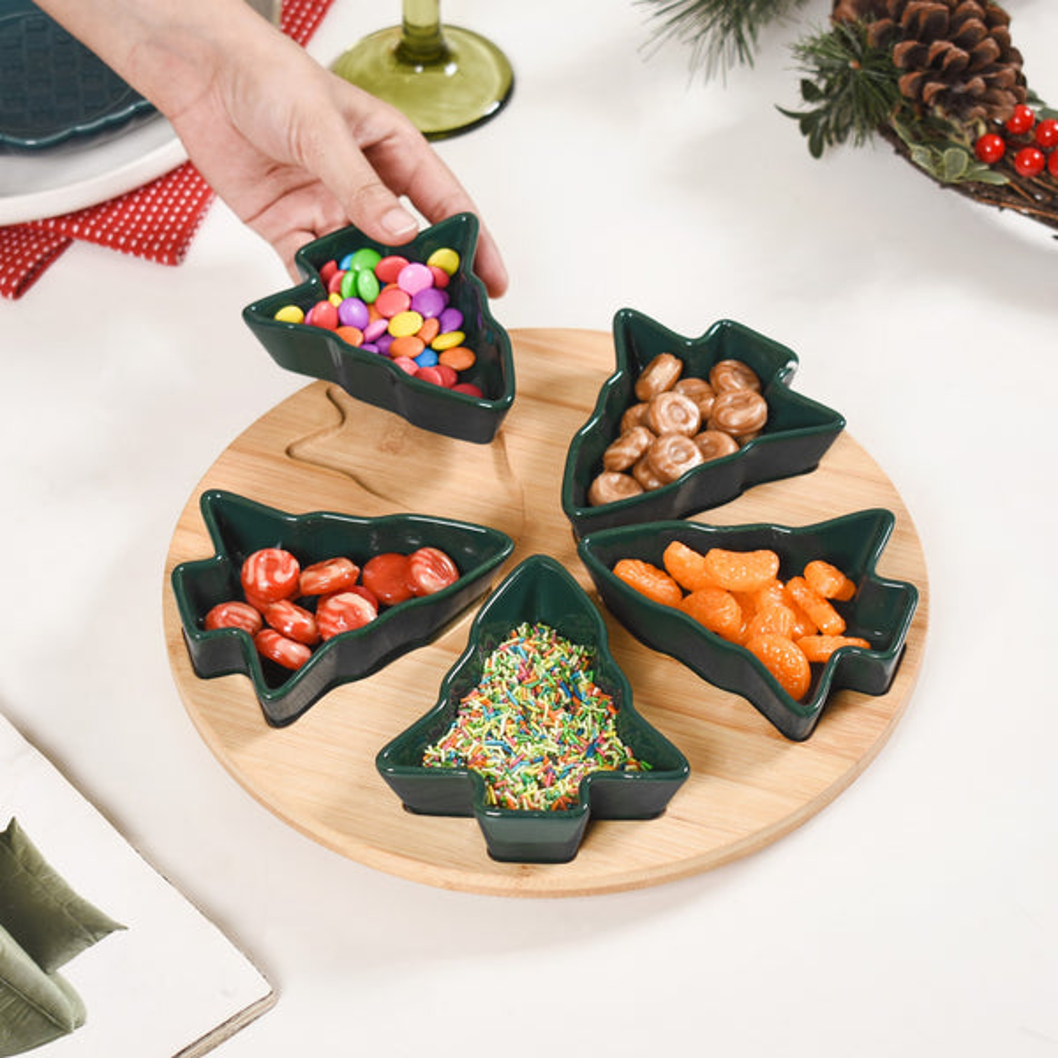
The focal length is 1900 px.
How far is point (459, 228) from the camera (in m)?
0.84
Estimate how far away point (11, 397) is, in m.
0.90
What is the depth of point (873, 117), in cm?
93.7
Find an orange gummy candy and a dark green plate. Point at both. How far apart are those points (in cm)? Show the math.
Orange gummy candy: at (649, 581), depth ≈ 74.9 cm
Dark green plate: at (314, 547), depth ≈ 77.9 cm
Offset in the image plane ≈ 13.6 cm
Depth offset = 77.9 - 74.9 = 3.0 cm
Total distance = √(offset in the image plane² + depth offset²) = √(13.6² + 3.0²) = 13.9 cm
